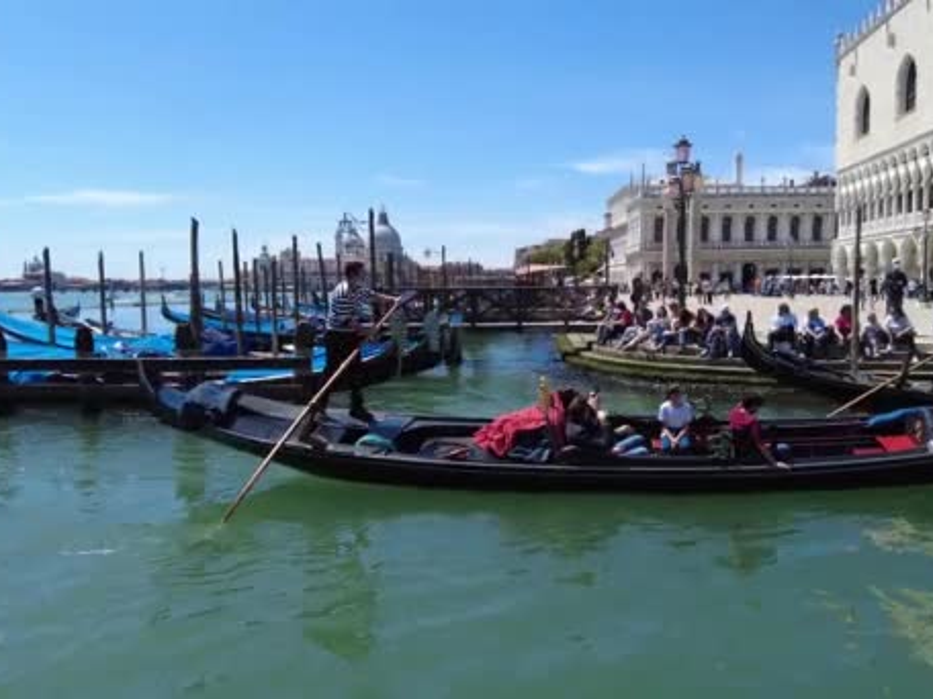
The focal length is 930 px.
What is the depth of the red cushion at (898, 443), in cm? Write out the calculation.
Endpoints: (880, 444), (918, 441)
Physical size ≈ 27.8 cm
Size in pixels = √((918 - 880)² + (444 - 441)²) = 38 px
Distance from the camera = focal length · physical size / size in pixels = 930 · 27.8 / 38 = 680.4 cm
